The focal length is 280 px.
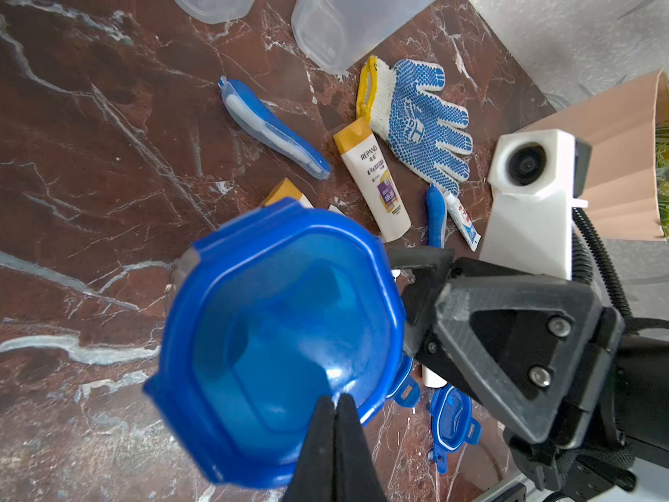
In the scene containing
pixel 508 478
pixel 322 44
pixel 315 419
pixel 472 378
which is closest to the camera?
pixel 315 419

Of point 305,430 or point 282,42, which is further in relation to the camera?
point 282,42

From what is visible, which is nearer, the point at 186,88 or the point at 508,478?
the point at 186,88

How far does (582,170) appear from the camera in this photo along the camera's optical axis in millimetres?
157

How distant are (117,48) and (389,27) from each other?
191 mm

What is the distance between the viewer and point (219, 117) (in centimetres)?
21.8

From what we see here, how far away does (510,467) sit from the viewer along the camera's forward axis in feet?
1.658

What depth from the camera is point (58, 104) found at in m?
0.165

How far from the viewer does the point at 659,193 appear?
0.346 metres

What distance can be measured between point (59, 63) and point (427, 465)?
0.501m

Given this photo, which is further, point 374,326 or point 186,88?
point 186,88

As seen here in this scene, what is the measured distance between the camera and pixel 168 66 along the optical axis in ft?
0.648

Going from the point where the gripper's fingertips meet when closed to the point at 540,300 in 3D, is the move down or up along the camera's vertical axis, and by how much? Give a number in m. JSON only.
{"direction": "up", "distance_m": 0.032}

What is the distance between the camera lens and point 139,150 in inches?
7.39

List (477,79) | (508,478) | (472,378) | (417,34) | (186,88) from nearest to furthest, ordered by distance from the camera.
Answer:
(472,378)
(186,88)
(417,34)
(477,79)
(508,478)

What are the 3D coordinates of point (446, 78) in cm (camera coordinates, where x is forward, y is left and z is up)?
(39.4, -15.8, 22.8)

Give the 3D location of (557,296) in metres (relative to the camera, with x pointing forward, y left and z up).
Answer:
(0.115, -0.091, -0.018)

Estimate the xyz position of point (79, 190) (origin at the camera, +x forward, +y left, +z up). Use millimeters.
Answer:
(170, 155, 34)

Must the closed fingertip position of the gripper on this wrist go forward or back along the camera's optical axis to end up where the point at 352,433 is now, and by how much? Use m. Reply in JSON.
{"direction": "back", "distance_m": 0.020}

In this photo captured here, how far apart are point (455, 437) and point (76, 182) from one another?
0.484 metres

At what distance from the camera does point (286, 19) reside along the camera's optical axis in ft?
0.822

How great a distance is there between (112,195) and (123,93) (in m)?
0.063

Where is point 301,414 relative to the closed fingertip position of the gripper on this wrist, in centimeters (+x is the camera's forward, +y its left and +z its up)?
(0.3, 1.1, -0.3)

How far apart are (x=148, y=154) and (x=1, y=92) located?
0.229 feet

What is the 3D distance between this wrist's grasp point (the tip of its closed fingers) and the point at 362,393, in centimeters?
1.7

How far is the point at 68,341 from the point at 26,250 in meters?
0.054

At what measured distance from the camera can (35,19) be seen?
0.522 feet
